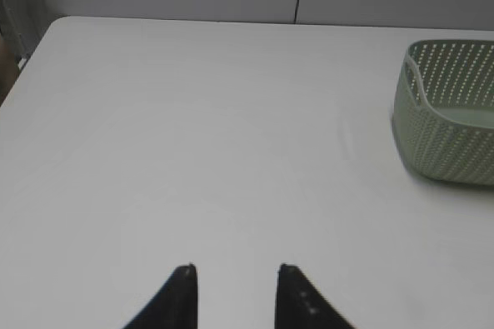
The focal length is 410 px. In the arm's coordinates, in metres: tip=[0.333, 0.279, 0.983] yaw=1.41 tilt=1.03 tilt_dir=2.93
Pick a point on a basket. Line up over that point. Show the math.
Basket: pixel (449, 124)
Where the gripper would land: below the picture
Gap right in the picture ≈ 0.219 m
Gap up in the picture ≈ 0.246 m
Picture right, in the arm's axes = (cos(yaw), sin(yaw)) = (cos(1.41), sin(1.41)) = (0.160, 0.987)
Picture up, in the arm's axes = (-sin(yaw), cos(yaw)) = (-0.987, 0.160)
Move = gap right × picture right + gap up × picture up = 0.219 × (0.160, 0.987) + 0.246 × (-0.987, 0.160) = (-0.208, 0.256) m
New position = tip + move = (0.333, 0.279) + (-0.208, 0.256) = (0.125, 0.535) m
Length of the move = √((-0.208)² + 0.256²) = 0.330 m
Lined up already (within 0.02 m)? 0.330 ≥ 0.02, so no
